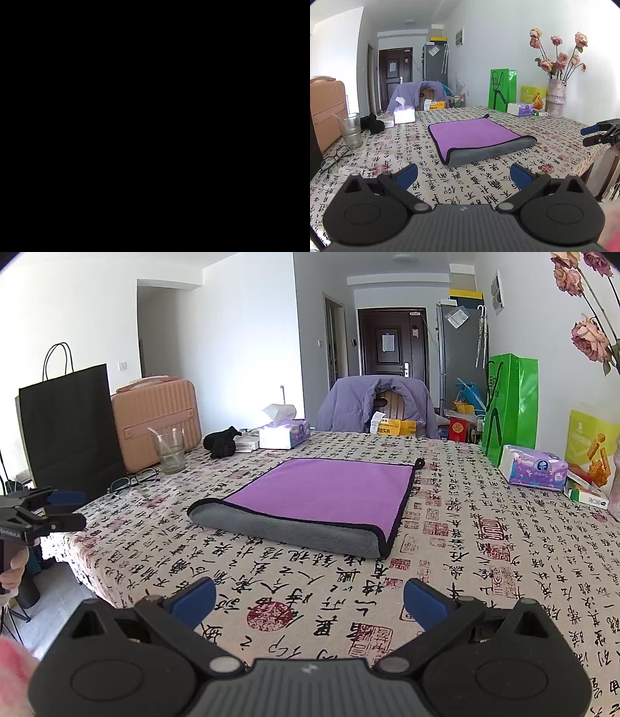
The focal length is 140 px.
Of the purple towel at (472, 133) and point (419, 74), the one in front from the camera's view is the purple towel at (472, 133).
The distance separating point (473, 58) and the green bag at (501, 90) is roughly 133.6 centimetres.
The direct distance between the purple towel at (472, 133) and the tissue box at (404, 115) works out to 32.7 centimetres.
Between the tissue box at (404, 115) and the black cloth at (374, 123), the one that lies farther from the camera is the tissue box.
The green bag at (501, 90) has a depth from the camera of 84.8 centimetres.
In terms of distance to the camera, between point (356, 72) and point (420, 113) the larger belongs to point (356, 72).
